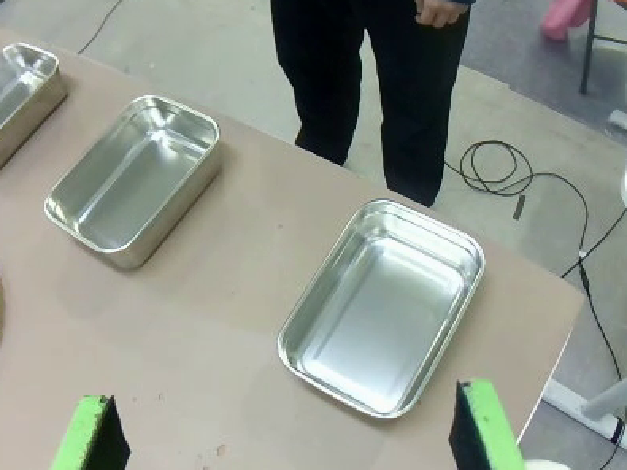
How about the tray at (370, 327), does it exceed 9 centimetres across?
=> Yes.
